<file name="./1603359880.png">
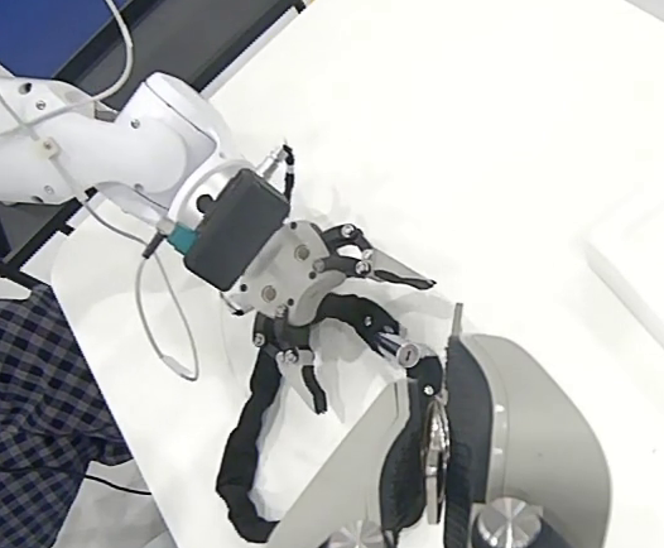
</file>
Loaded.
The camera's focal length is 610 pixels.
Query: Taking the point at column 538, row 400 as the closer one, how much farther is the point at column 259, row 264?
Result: 37.5 cm.
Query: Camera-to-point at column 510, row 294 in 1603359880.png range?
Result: 46.2 cm.
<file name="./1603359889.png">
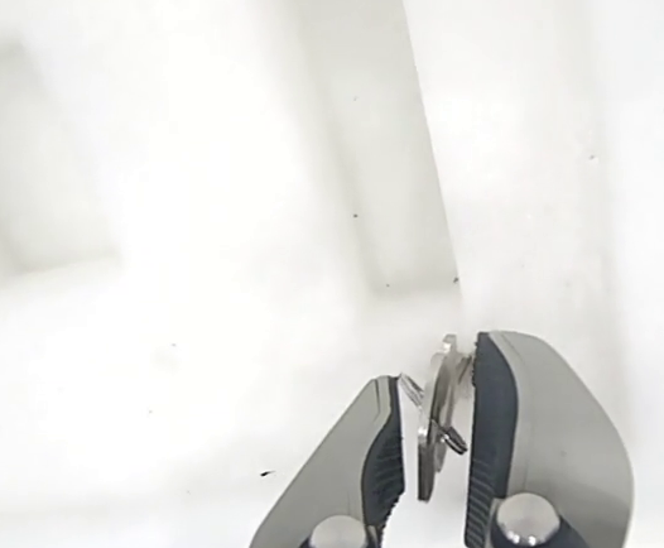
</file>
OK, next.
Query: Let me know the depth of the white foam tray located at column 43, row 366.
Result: 20.6 cm.
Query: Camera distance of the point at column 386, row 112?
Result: 15.3 cm.
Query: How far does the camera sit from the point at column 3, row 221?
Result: 18.9 cm.
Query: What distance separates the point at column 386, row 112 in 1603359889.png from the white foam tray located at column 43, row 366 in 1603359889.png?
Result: 13.5 cm.
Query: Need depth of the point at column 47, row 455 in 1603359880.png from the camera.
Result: 78.5 cm.
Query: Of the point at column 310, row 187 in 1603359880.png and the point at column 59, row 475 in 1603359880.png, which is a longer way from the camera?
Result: The point at column 59, row 475 in 1603359880.png.
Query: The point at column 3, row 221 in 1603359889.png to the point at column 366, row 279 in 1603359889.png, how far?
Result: 10.2 cm.
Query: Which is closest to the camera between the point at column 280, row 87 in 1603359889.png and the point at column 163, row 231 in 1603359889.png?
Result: The point at column 280, row 87 in 1603359889.png.
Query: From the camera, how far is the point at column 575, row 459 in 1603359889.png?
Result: 9.1 cm.
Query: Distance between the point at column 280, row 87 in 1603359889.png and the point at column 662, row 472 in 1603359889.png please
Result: 15.5 cm.
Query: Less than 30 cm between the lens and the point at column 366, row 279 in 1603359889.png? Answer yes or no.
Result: Yes.
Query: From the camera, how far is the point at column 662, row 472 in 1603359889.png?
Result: 16.8 cm.
